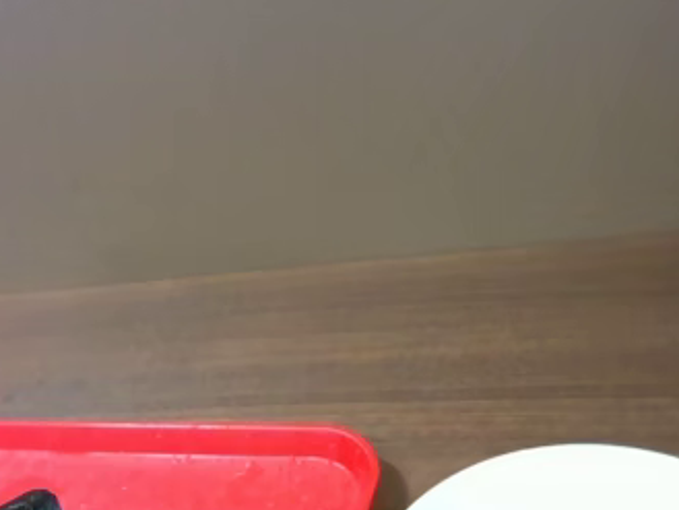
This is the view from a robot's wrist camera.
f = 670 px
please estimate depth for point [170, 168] roughly 660 millimetres
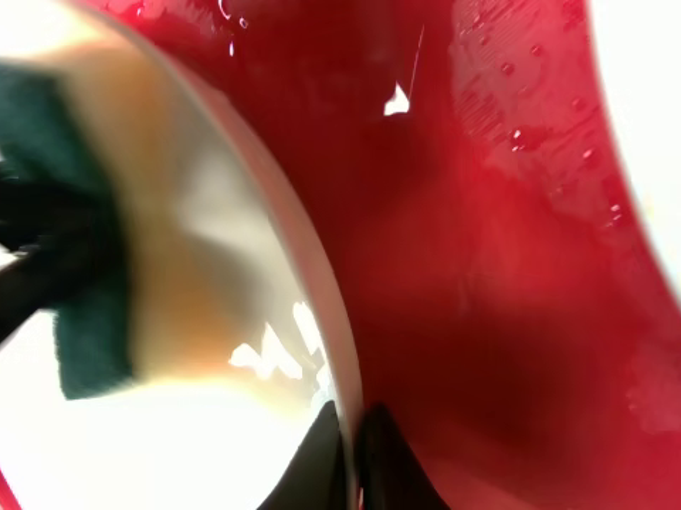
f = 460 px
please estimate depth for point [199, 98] roughly 102 millimetres
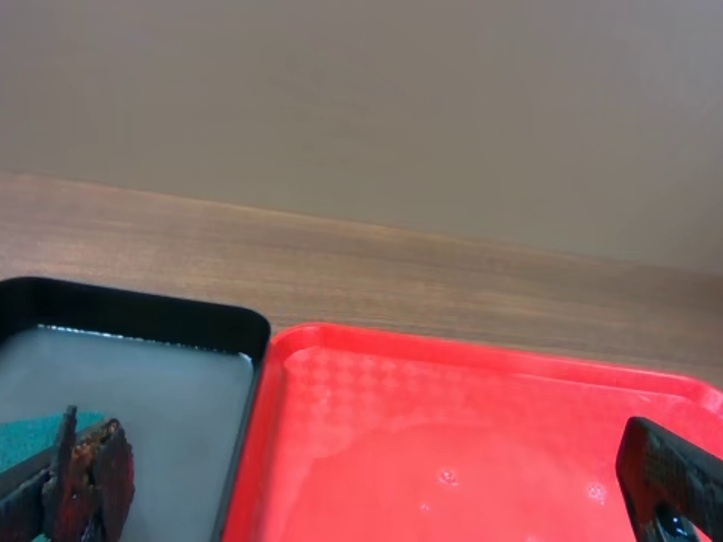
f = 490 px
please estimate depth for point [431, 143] roughly 581 millimetres
